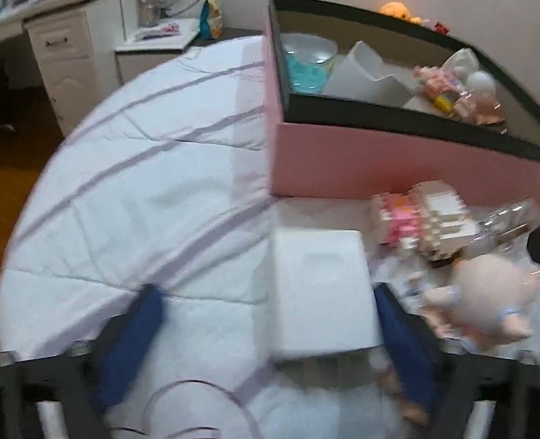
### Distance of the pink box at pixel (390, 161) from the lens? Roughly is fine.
Maybe 14 centimeters.

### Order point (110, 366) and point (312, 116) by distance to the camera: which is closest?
That's point (110, 366).

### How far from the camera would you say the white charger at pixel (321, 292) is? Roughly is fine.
Depth: 10 centimeters.

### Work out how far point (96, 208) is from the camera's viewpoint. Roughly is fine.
About 13 centimeters from the camera.

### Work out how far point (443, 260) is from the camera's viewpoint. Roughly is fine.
14 centimeters, roughly.

